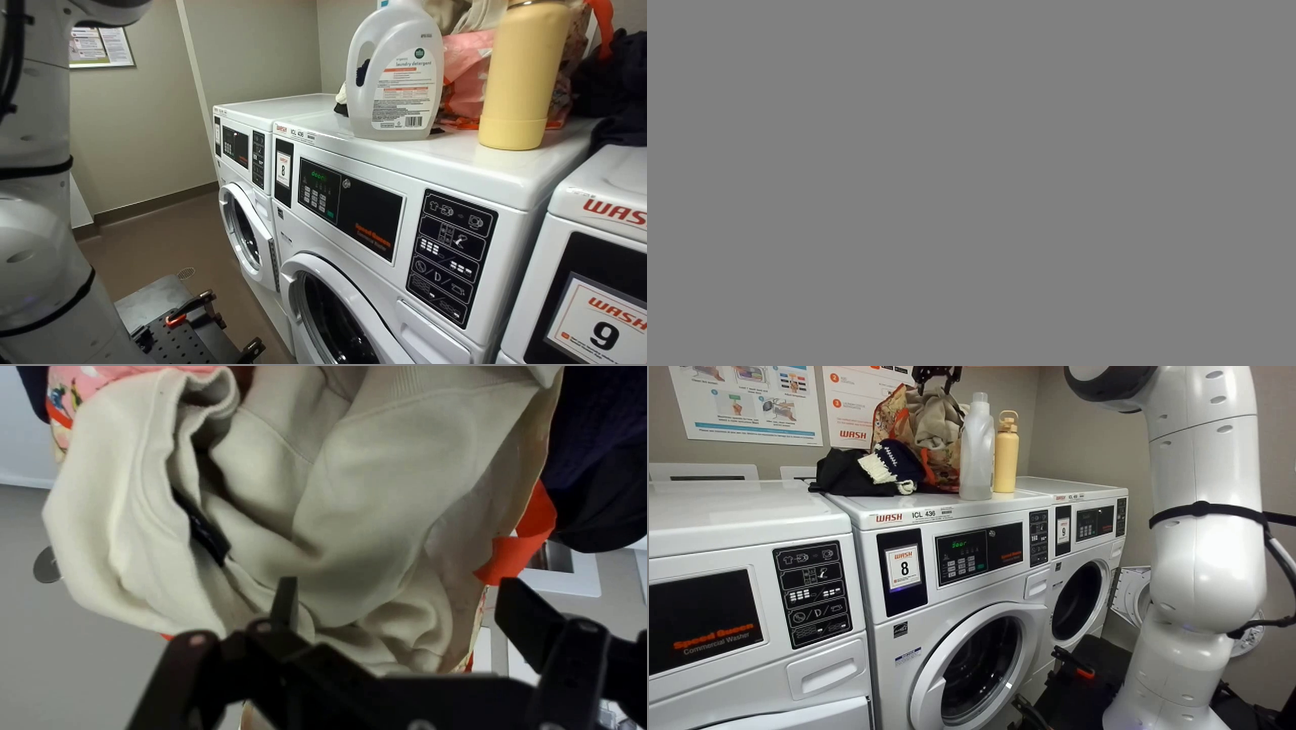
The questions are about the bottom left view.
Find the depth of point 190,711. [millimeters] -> 82
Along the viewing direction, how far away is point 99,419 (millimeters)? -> 195
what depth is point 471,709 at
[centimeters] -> 8.5
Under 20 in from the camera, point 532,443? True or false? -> True
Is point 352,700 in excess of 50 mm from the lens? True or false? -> True
